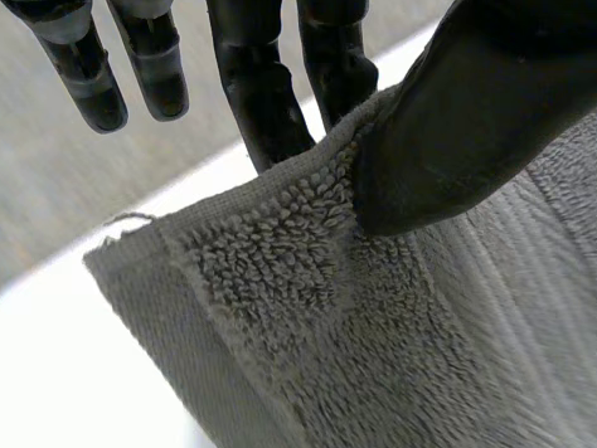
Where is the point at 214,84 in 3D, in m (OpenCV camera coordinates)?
(-0.105, -0.175, 0.639)

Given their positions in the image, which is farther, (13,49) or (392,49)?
(392,49)

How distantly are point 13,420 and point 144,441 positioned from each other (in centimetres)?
13.5

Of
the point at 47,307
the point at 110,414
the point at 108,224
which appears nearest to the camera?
the point at 110,414

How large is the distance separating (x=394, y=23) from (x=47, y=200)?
0.519 m

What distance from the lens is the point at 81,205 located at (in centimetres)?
61.6

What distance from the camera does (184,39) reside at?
0.612 metres

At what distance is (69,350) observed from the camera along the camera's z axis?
42.2 cm

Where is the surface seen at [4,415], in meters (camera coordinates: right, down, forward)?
(-0.230, 0.150, 0.381)

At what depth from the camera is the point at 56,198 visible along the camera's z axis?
1.980 feet

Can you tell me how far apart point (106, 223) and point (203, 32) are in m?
0.265

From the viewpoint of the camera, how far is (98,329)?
430 millimetres

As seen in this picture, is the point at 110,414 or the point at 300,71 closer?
the point at 110,414

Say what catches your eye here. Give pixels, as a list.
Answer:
- towel (440, 381)

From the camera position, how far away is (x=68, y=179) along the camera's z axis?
1.978ft

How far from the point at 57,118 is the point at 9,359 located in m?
0.278

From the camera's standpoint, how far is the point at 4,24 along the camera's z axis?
0.540 meters

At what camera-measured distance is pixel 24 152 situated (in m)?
0.578
